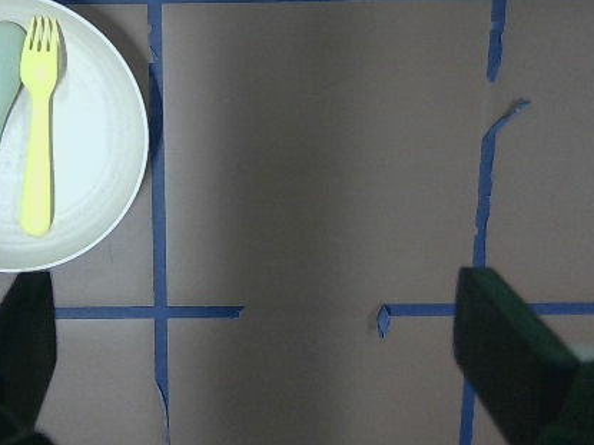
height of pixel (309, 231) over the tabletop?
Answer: Roughly 0.000 m
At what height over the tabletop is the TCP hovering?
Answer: Roughly 0.328 m
